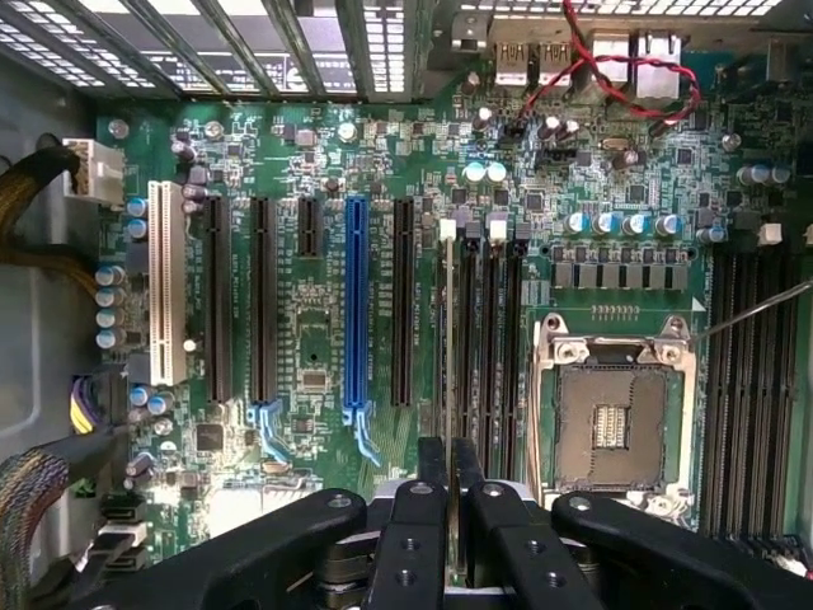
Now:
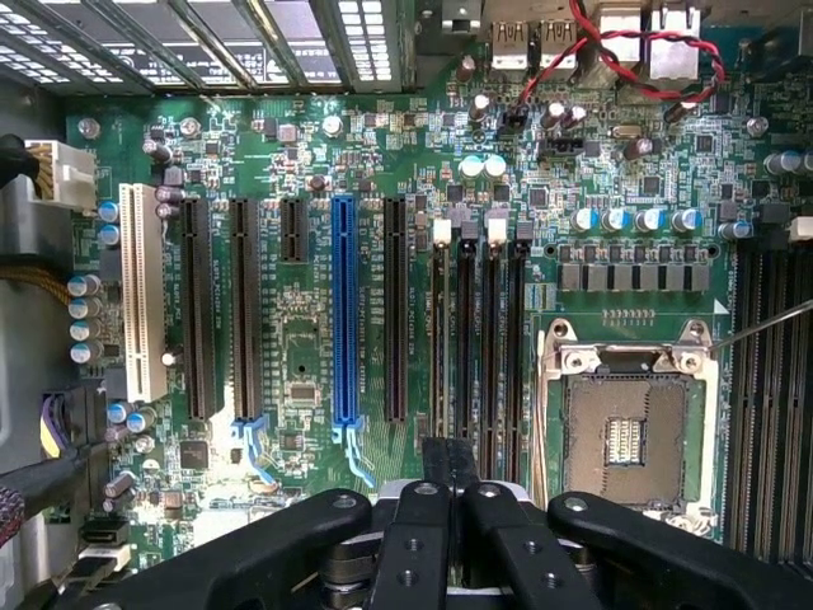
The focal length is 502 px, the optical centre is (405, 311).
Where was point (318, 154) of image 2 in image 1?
[333, 158]
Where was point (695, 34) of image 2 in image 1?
[676, 60]
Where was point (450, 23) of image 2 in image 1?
[459, 42]
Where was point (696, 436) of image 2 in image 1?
[676, 423]
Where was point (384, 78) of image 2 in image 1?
[397, 89]
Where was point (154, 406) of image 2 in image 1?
[173, 390]
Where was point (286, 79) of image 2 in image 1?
[305, 88]
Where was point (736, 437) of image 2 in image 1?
[711, 424]
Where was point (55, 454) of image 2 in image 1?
[86, 429]
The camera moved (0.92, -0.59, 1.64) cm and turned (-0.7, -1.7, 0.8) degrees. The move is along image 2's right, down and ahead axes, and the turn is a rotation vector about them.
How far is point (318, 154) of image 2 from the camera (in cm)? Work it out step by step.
In image 1: (333, 158)
Lens distortion: small
Without the rotation = (333, 158) rotated by (0.7, 1.7, -0.8) degrees = (346, 153)
Disparity in x = 346 - 318 = 28 px
Pixels from centre = 346 - 405 = -59 px
Depth = (focal length * move right - pixels from centre * move ahead) / disparity = (502 * 0.92 - (-59) * 1.64) / 28 = (461.84 - (-96.76)) / 28 = 558.6 / 28 = 19.9 cm
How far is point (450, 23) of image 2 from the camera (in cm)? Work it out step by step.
In image 1: (459, 42)
Lens distortion: small
Without the rotation = (459, 42) rotated by (0.7, 1.7, -0.8) degrees = (471, 32)
Disparity in x = 471 - 450 = 21 px
Pixels from centre = 471 - 405 = 66 px
Depth = (focal length * move right - pixels from centre * move ahead) / disparity = (502 * 0.92 - 66 * 1.64) / 21 = (461.84 - 108.24) / 21 = 353.6 / 21 = 16.8 cm
